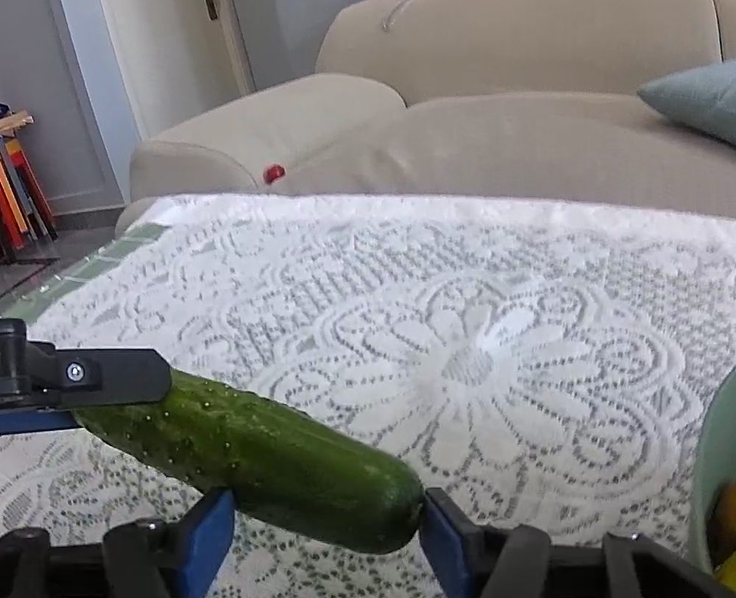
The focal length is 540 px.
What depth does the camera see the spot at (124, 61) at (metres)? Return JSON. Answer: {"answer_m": 2.220}
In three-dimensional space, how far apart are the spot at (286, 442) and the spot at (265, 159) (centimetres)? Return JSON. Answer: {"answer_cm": 81.1}
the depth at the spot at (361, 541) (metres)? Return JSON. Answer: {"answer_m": 0.127}
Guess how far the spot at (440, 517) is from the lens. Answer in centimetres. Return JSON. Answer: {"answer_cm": 11.1}
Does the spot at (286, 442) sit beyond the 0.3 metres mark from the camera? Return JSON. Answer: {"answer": false}
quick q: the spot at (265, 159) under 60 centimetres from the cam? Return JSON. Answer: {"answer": false}
